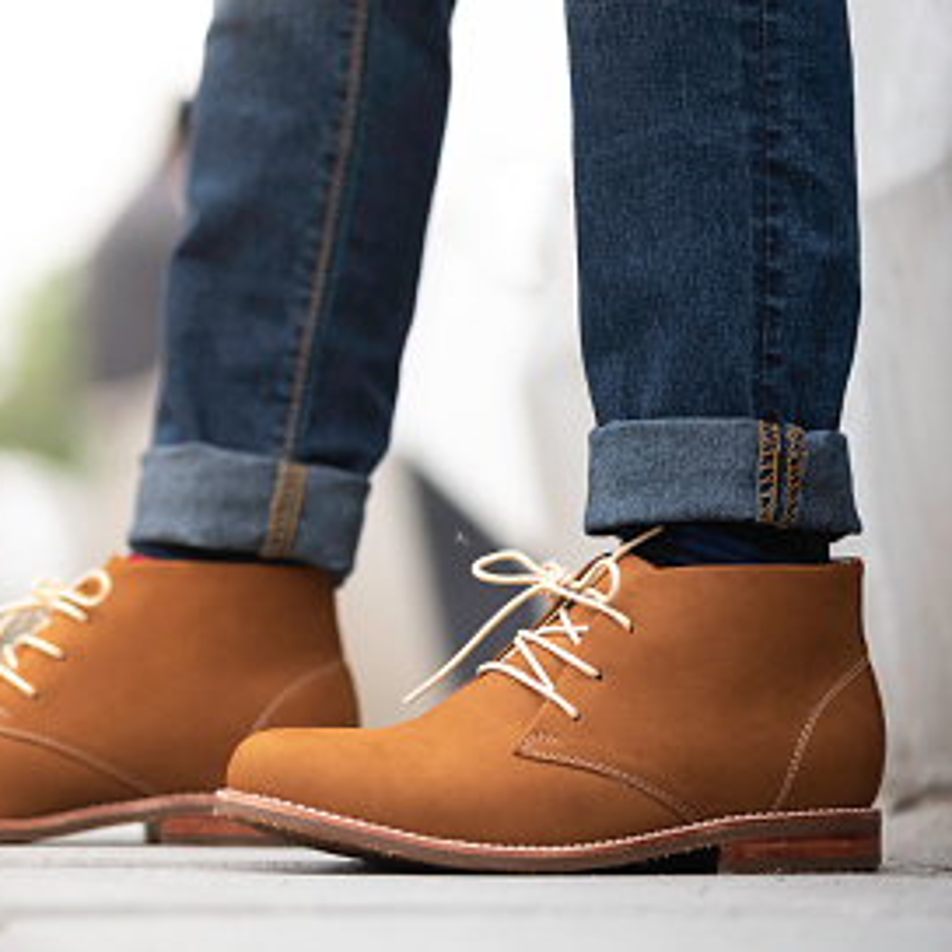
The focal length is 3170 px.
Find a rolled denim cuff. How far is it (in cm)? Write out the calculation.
Pixel: (719, 477)
Endpoints: (589, 470), (852, 481)
Size in the image = √((852 − 589)² + (481 − 470)²) = 263 px
Actual size ≈ 11.5 cm
Depth = focal length × actual size / size in the image = 3170 × 11.5 / 263 = 138.6 cm
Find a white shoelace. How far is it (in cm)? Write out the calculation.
Pixel: (551, 628)
Endpoints: (404, 701), (656, 530)
Size in the image = √((656 − 404)² + (701 − 530)²) = 305 px
Actual size ≈ 13.9 cm
Depth = focal length × actual size / size in the image = 3170 × 13.9 / 305 = 144.5 cm
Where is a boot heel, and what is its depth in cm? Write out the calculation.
Pixel: (806, 852)
Endpoints: (719, 862), (880, 841)
Size in the image = √((880 − 719)² + (862 − 841)²) = 162 px
Actual size ≈ 7.2 cm
Depth = focal length × actual size / size in the image = 3170 × 7.2 / 162 = 140.9 cm
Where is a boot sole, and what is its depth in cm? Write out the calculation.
Pixel: (708, 841)
Endpoints: (218, 813), (876, 848)
Size in the image = √((876 − 218)² + (848 − 813)²) = 659 px
Actual size ≈ 29.2 cm
Depth = focal length × actual size / size in the image = 3170 × 29.2 / 659 = 140.5 cm
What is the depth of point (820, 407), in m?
1.395
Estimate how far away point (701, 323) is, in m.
1.387
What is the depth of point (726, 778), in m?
1.394
